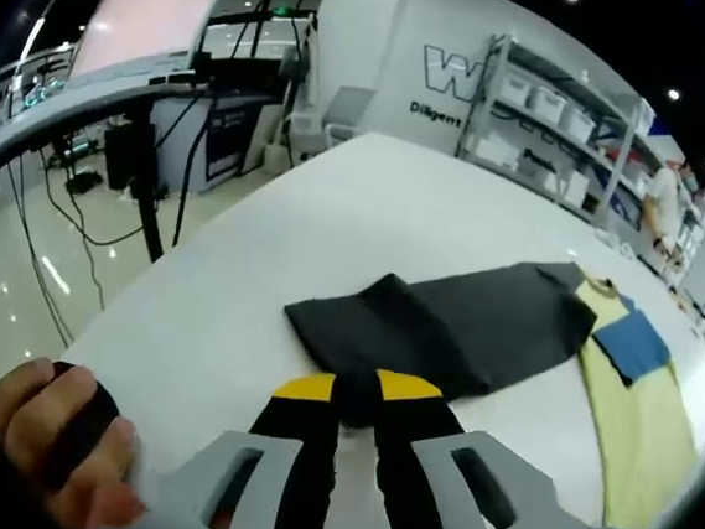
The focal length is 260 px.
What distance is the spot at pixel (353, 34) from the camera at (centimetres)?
It's 165.6 centimetres away.
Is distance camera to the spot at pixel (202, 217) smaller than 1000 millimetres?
nope
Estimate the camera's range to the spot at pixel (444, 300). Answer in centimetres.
Its depth is about 20.4 centimetres.
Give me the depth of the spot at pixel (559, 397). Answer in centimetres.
That's 13.7 centimetres.
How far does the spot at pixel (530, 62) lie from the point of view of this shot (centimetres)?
Roughly 137.4 centimetres.
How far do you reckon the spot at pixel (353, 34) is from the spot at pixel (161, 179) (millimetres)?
Straight line: 2053 millimetres.
